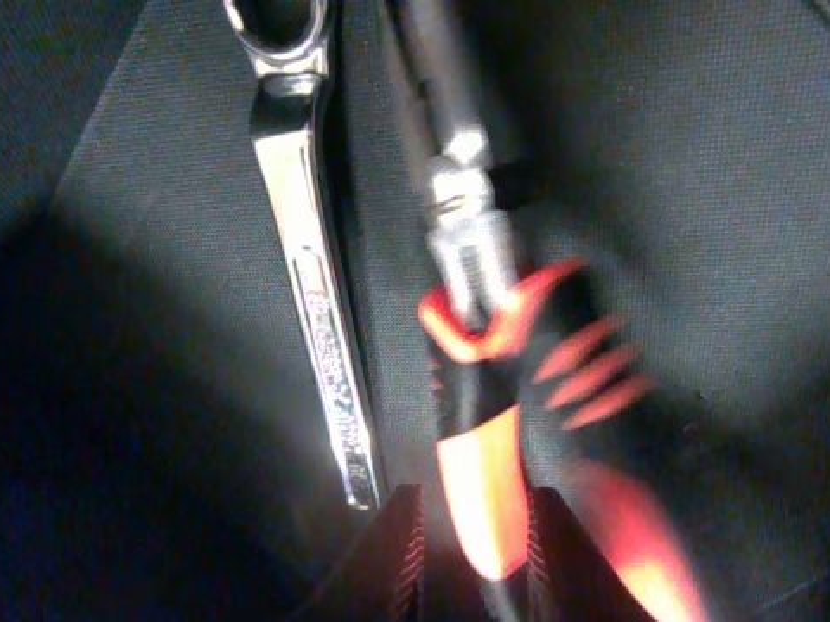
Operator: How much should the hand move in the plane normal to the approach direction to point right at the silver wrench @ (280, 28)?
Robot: It's 3.4 cm to the left and 7.5 cm up in the gripper's frame.
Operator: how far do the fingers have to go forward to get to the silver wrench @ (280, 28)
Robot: It's 3.9 cm.
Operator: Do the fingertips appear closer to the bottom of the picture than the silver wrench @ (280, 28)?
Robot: Yes.
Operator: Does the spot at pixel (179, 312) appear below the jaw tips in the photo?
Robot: No.
